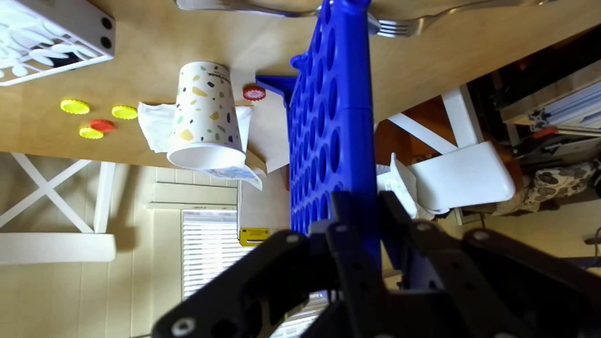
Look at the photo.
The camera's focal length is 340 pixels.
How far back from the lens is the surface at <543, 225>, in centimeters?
308.5 cm.
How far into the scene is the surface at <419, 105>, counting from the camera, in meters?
0.666 m.
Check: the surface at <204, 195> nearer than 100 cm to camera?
No.
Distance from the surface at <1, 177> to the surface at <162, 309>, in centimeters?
73.3 cm.
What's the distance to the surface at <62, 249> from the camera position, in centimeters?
112.2 cm.
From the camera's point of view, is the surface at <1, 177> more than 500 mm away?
Yes.
